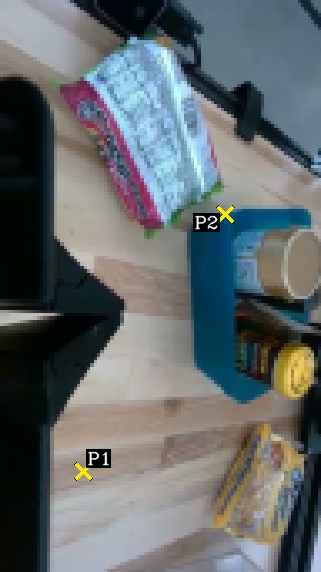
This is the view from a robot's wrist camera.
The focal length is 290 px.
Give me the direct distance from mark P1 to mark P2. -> roughly 27.0 cm
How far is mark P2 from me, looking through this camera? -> roughly 25.6 cm
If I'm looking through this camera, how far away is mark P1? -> roughly 26.7 cm
